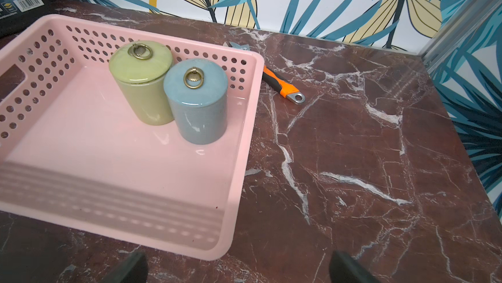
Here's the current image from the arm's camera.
Query: Would the part of the pink basket at (x=66, y=163) survive a crop that discards the right half of the image?
Result: yes
Query: Suppose a fan blew on the pink basket at (x=66, y=163) from the side that faces the centre of the picture. Which way would it get pushed, right or left?
Result: left
